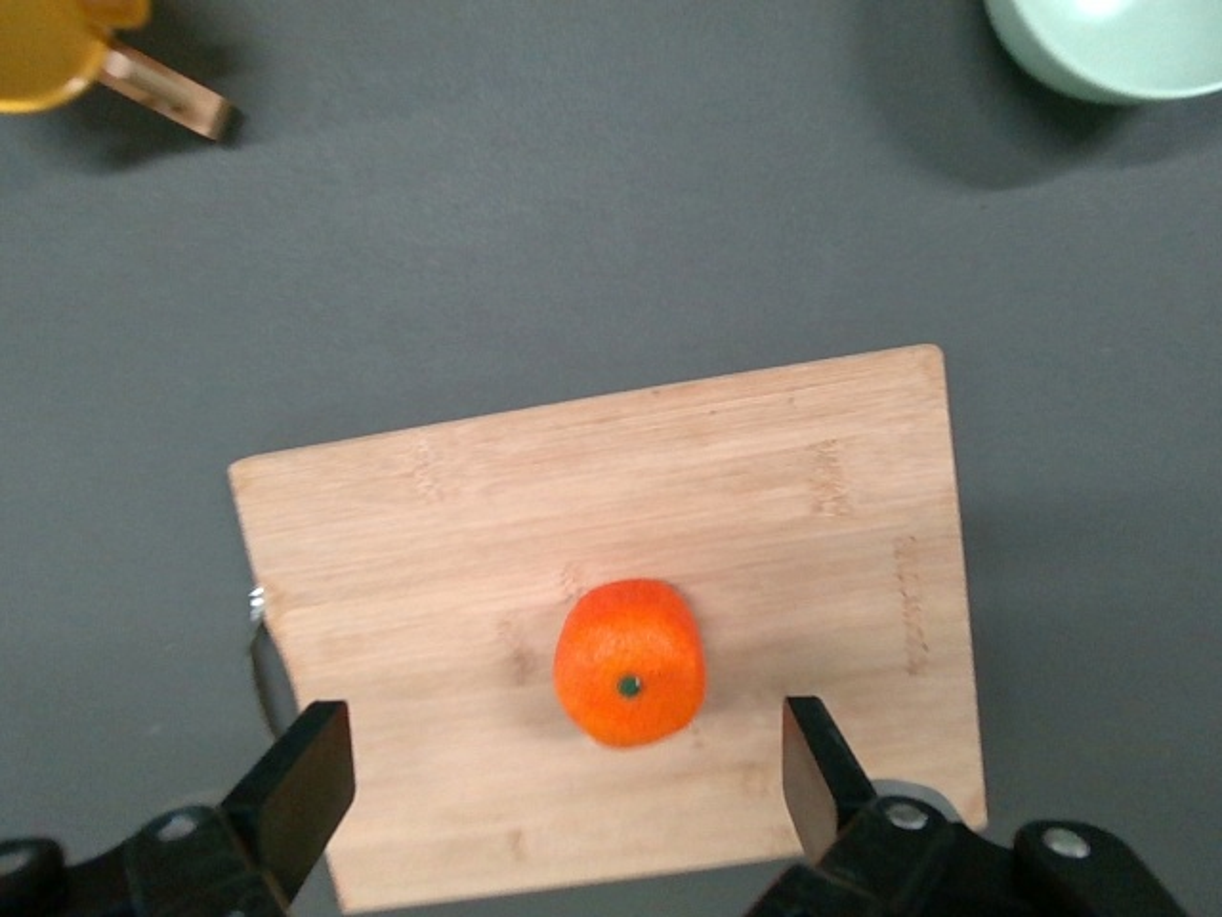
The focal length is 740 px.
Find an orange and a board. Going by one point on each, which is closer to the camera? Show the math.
Orange: pixel (631, 658), depth ≈ 29.4 cm
Board: pixel (426, 554), depth ≈ 34.8 cm
Comparison: 29.4 < 34.8
Closer: orange
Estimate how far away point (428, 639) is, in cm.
35.5
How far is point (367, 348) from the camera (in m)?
0.347
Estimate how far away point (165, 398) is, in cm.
35.3
